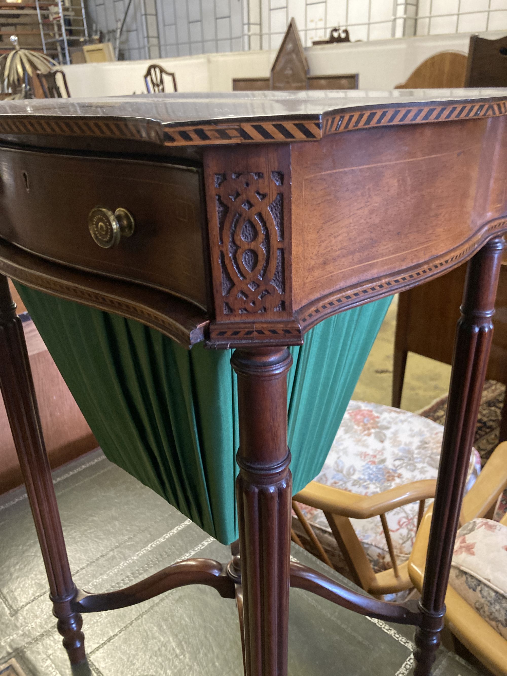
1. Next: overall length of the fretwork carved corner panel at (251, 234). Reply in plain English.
around 13.4cm
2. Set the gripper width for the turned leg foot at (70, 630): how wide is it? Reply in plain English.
Just about 3.1cm.
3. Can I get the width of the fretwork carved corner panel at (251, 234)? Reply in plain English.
I'd say 6.2cm.
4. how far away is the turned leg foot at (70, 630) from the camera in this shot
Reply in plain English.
Approximately 101.7cm.
